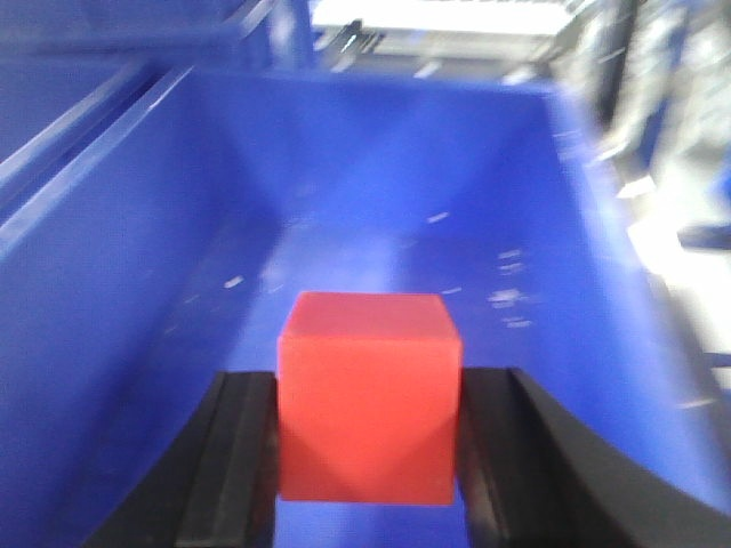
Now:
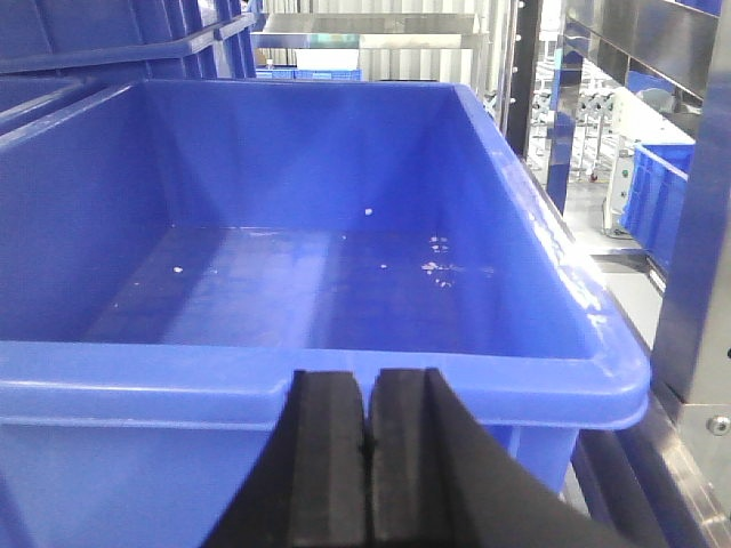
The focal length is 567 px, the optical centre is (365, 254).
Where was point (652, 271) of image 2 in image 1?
out of view
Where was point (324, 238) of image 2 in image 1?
[389, 243]
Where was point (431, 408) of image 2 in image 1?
on the gripper
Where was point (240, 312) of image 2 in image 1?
hidden
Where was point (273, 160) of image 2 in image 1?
[336, 159]
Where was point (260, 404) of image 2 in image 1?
out of view
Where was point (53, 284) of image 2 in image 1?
[108, 339]
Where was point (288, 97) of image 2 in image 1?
[355, 94]
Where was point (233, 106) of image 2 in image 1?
[293, 102]
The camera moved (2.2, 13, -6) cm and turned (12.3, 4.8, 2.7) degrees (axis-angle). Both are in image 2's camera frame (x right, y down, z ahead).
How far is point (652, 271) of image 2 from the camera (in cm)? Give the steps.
Match in image 1: out of view, so can't triangulate
Depth: about 97.7 cm
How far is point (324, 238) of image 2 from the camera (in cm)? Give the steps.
Match in image 1: (389, 243)
Lens distortion: small
Without the rotation = (389, 243) rotated by (-12.3, -4.8, -2.7) degrees = (344, 366)
Parallax in y = 366 - 238 = 128 px
Pixels from centre = 366 - 254 = 112 px
Depth = (focal length * move down - pixels from centre * move ahead) / parallax = (567 * 13 - 112 * (-6)) / 128 = (7371 - (-672)) / 128 = 8043 / 128 = 62.8 cm
